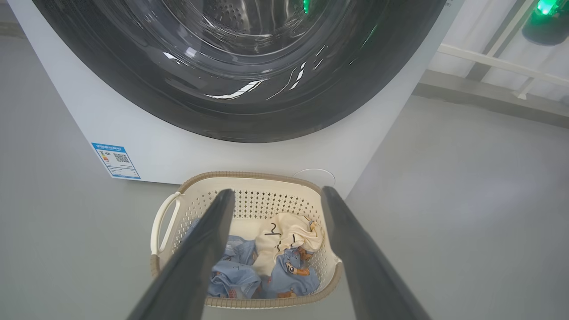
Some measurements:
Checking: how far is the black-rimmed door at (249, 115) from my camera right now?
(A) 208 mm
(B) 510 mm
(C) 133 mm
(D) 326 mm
(D) 326 mm
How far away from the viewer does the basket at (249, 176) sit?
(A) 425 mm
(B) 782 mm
(A) 425 mm
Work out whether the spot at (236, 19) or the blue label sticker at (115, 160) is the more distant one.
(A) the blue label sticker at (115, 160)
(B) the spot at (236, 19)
(A) the blue label sticker at (115, 160)
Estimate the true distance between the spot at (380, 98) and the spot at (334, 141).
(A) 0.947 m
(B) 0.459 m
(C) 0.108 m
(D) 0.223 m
(C) 0.108 m
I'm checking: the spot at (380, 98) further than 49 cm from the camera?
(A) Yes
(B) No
(B) No
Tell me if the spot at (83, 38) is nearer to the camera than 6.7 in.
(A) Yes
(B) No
(B) No
